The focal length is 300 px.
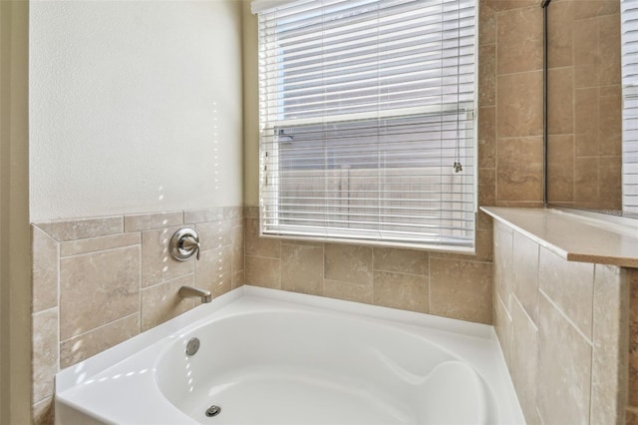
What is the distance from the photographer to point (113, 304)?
1.15 meters

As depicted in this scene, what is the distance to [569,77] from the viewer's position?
3.58 ft

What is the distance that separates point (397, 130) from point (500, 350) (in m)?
1.08

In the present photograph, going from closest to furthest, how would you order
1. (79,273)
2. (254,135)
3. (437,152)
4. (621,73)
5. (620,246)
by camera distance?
1. (620,246)
2. (621,73)
3. (79,273)
4. (437,152)
5. (254,135)

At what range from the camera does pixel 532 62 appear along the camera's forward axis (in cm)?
129

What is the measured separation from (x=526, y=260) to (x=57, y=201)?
1423 mm

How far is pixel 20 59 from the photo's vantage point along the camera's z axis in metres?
0.92

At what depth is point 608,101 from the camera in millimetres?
825

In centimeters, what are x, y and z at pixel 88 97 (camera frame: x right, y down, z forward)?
(-81, -41, 107)

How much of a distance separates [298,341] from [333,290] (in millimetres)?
328

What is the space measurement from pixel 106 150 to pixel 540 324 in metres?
1.45

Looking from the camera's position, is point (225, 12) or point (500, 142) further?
point (225, 12)

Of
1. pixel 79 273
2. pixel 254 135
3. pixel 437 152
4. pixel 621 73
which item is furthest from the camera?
pixel 254 135

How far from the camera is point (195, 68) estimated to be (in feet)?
4.97

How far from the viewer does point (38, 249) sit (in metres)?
0.93

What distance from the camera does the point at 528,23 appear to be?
4.27 ft

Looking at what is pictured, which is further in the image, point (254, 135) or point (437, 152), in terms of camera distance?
point (254, 135)

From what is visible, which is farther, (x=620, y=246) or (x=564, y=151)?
(x=564, y=151)

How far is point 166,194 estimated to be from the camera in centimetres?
137

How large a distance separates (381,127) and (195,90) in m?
0.96

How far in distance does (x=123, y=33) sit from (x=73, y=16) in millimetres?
171

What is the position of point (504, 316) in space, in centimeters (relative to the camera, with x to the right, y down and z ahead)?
(68, 38, 110)

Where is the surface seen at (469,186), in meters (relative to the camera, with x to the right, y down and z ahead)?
(0.71, -0.13, 1.43)
